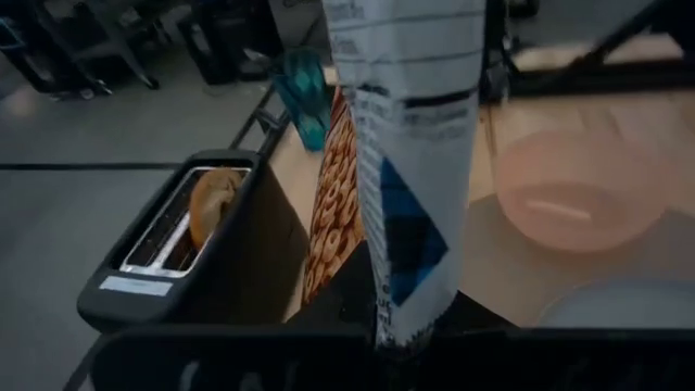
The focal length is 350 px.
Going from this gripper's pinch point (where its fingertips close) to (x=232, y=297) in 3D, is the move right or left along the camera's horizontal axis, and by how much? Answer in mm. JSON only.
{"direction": "left", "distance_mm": 121}

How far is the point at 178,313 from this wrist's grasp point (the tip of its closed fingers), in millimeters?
237

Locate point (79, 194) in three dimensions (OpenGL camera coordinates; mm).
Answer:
(-1749, 26, -2255)

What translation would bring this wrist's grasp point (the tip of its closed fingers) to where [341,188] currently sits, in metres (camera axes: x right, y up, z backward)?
(-0.014, 0.023, -0.038)

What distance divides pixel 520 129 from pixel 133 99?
137.72 inches

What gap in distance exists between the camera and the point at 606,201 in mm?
404

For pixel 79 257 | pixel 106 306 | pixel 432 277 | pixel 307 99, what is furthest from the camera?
pixel 79 257

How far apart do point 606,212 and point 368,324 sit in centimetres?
43.9

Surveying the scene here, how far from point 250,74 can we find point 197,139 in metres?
0.807

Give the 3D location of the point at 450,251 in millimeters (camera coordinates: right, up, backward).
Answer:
(18, -9, -63)

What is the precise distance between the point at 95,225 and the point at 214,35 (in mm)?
1660

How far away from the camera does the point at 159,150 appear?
8.028 ft

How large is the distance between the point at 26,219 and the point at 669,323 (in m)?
2.957

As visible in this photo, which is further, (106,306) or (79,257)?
(79,257)

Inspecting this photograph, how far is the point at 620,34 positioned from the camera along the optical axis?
0.528m

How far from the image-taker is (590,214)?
395 mm

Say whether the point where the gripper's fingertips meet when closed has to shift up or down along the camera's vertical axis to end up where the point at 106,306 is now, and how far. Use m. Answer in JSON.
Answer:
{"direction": "down", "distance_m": 0.070}

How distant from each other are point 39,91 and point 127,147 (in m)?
1.973

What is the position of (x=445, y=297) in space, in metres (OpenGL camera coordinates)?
(0.018, -0.018, -0.065)

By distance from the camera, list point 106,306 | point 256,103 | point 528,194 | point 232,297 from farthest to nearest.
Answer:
point 256,103 > point 528,194 > point 232,297 > point 106,306

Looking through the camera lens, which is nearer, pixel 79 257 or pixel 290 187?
pixel 290 187

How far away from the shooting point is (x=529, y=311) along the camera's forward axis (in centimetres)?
37.0

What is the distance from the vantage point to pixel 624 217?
14.88 inches

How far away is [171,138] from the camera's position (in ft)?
8.333

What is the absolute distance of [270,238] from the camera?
0.395 metres

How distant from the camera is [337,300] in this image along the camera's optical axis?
0.068 metres

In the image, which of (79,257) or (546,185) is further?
(79,257)
